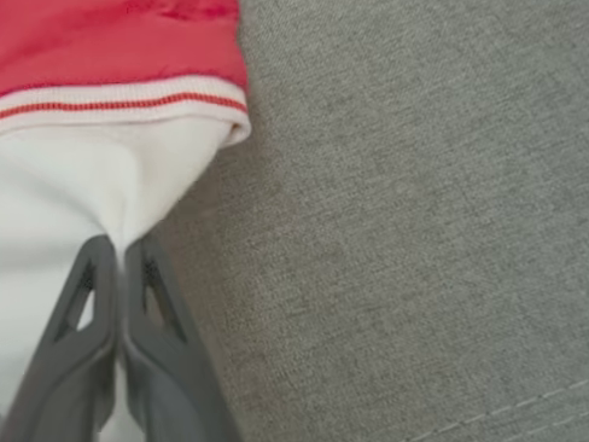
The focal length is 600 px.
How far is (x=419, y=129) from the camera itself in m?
0.169

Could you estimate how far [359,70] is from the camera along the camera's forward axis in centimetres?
17.7

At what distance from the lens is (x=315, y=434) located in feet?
0.491

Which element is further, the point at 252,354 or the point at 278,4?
the point at 278,4

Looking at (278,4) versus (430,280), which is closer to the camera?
(430,280)

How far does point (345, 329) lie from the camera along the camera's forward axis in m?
0.155

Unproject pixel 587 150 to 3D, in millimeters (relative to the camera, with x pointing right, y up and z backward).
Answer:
(69, 17, -165)

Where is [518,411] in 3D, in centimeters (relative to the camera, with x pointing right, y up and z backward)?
(5.0, -4.4, -15.0)

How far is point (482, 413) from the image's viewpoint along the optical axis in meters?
0.150

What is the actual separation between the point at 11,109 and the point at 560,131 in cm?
13.7

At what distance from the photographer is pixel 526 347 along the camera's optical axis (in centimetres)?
15.3

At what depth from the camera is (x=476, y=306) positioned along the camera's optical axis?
155 millimetres

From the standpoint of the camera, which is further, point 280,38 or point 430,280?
point 280,38

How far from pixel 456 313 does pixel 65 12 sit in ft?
0.458

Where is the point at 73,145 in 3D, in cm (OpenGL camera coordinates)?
(-5.2, 1.9, -13.6)

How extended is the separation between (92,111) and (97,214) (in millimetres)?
30

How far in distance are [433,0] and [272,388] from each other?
11.7 cm

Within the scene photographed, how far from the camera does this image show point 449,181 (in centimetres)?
16.4

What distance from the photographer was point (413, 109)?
0.171m

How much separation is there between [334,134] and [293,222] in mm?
27

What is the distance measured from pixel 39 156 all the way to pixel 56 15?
2.53 inches
